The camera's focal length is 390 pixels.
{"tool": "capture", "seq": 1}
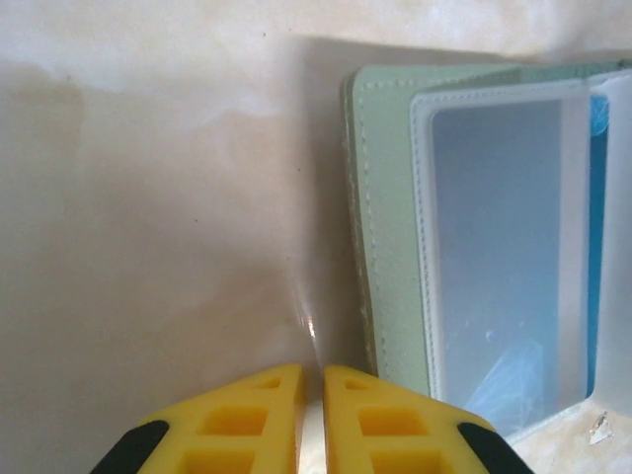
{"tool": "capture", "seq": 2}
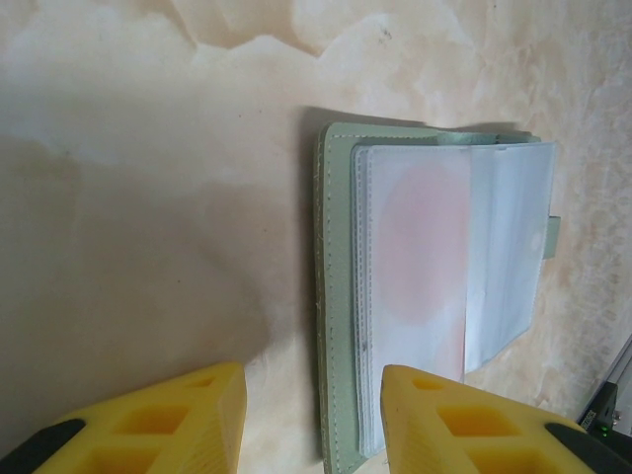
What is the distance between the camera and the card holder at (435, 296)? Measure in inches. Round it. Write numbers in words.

Five inches.

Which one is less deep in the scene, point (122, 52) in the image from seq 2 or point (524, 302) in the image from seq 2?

Point (122, 52) in the image from seq 2.

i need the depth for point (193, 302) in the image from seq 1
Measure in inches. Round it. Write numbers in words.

Three inches.

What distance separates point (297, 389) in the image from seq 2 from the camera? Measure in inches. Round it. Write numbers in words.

Four inches.

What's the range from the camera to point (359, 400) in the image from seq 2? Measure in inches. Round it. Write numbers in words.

Five inches.

